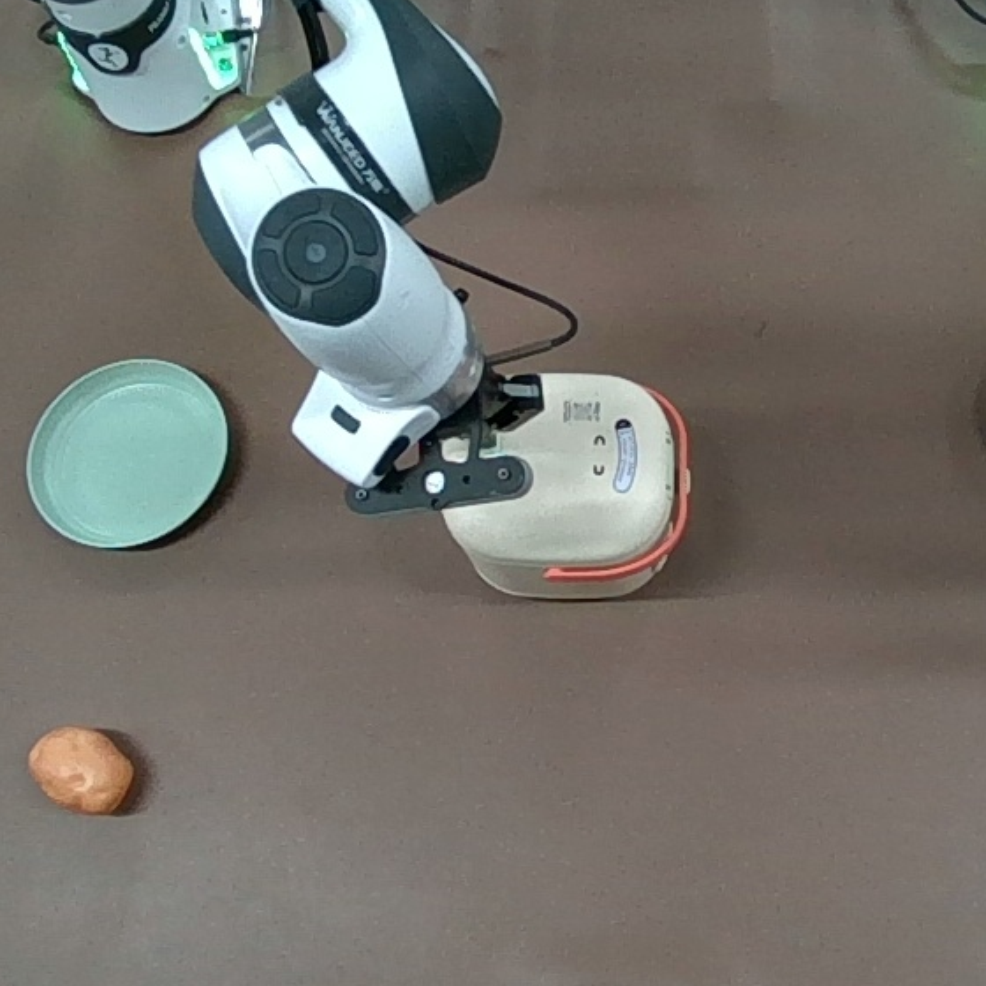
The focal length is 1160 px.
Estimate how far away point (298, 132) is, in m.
0.620
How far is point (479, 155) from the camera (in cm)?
65.4
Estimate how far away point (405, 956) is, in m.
0.992
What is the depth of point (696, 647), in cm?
108.0
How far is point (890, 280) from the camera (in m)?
1.213
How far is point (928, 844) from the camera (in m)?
1.016
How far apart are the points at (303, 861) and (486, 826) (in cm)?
16.3
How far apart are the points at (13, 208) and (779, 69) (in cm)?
85.4
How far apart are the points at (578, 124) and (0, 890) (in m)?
0.937
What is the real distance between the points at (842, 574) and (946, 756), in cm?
18.7
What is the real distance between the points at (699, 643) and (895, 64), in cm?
70.1
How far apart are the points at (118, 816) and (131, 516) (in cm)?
28.4
